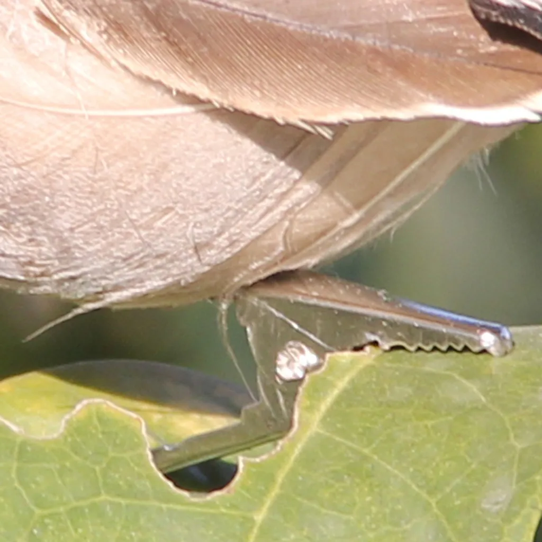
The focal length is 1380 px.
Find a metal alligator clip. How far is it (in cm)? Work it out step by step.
Position in the image: (316, 333)
Opposite edges: (154, 452), (506, 328)
Span in the image = sqrt((506 - 154)^2 + (452 - 328)^2) = 373 px
Actual span ≈ 3.7 cm
Distance from the camera = focal length * actual span / span in the image = 1380 * 3.7 / 373 = 13.7 cm
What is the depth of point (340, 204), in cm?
12.6
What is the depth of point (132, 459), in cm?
12.8
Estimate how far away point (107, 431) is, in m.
0.128
